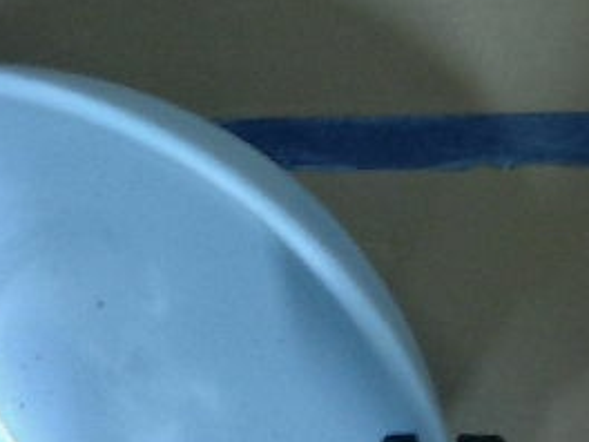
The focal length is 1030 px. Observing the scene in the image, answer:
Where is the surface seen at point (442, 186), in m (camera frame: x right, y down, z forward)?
(0.026, -0.006, 0.183)

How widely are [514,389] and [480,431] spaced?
1.1 cm

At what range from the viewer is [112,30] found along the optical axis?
18.6cm

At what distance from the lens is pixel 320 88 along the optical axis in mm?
182

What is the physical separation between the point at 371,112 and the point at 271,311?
3.9 centimetres

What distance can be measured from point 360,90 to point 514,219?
0.117ft

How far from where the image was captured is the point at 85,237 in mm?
182

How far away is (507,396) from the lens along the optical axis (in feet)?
0.633

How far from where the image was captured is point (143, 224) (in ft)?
0.580

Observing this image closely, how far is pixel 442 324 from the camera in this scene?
0.191 meters

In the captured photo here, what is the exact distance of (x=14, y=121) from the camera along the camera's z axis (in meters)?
0.162

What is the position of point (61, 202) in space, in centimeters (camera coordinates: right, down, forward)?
(-3.9, -0.3, 17.7)

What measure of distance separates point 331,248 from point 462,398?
2.62 inches

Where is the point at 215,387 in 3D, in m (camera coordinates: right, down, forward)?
(-0.014, 0.029, 0.189)

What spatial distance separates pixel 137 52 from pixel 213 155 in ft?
0.179

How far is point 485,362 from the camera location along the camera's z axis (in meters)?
0.192

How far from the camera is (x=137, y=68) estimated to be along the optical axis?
18.7cm
